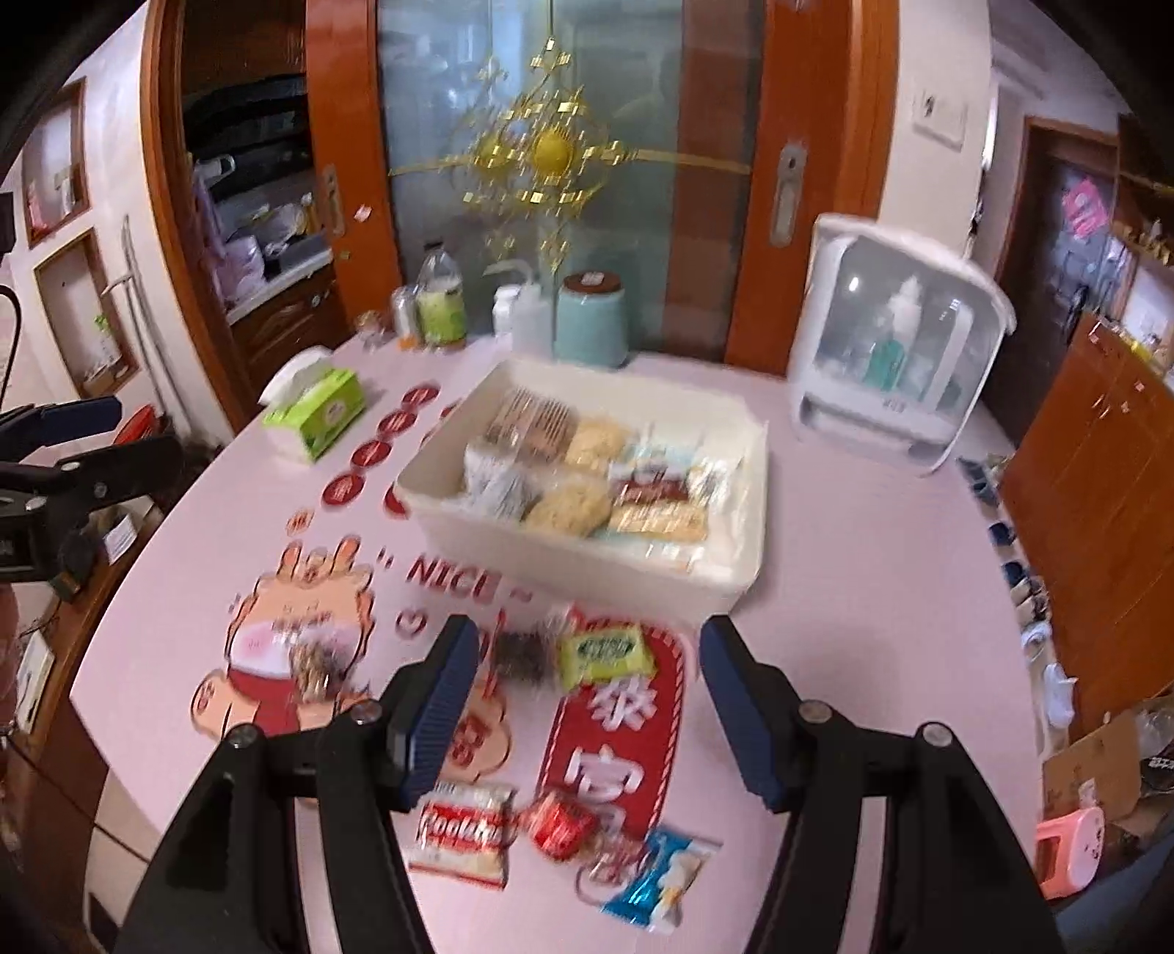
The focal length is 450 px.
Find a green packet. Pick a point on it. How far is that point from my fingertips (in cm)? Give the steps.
Where the fingertips would meet: at (592, 628), depth ≈ 12.9 cm
Green packet: at (605, 654), depth ≈ 34.2 cm
Ahead = object depth - fingertip depth = 34.2 - 12.9 = 21.3 cm
Right of the fingertips ≈ 1.3 cm
Down from the fingertips ≈ 8.1 cm
Total distance = sqrt(ahead^2 + right^2 + down^2) = sqrt(21.3^2 + 1.3^2 + 8.1^2) = 22.8 cm
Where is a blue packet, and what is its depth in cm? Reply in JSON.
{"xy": [679, 862], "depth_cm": 22.2}
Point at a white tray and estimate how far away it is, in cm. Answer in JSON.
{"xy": [569, 568], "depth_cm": 36.1}
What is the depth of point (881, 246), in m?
0.37
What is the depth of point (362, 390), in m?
0.58
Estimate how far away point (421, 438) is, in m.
0.55
